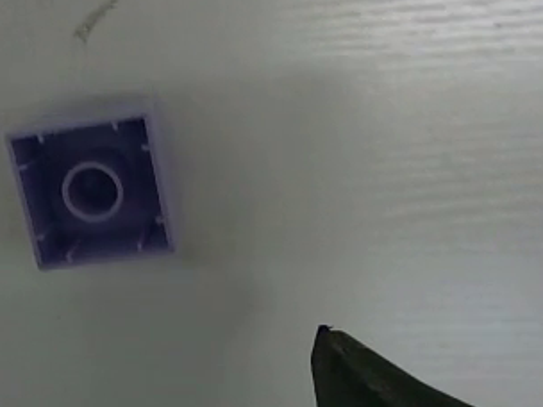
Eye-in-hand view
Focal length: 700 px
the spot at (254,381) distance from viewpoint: 7.3 in
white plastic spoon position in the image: not visible
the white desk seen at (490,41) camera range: 6.5 in
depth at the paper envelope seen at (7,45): not in this picture
